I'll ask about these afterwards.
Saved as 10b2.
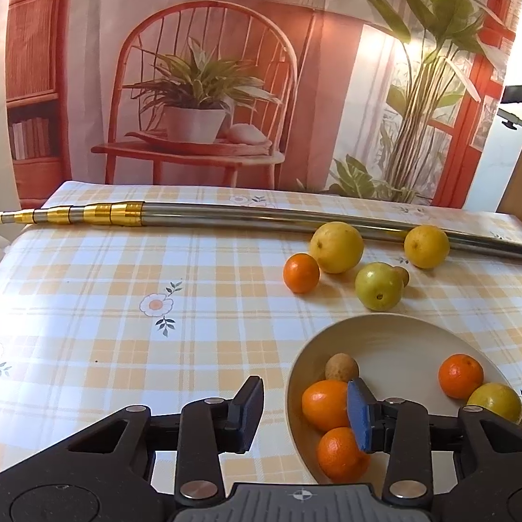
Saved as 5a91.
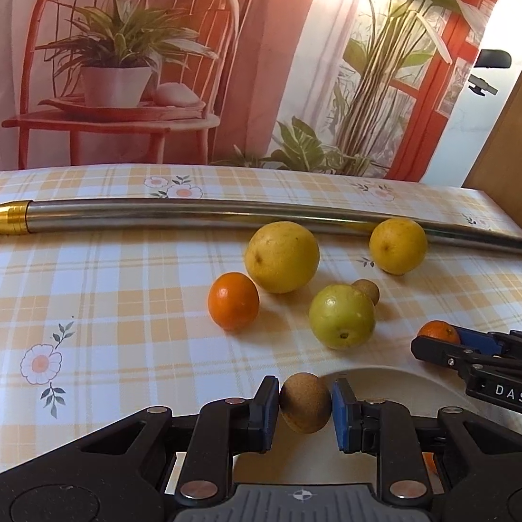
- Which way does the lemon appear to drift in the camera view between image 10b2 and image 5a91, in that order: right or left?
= left
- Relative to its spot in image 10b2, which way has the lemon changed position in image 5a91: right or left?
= left
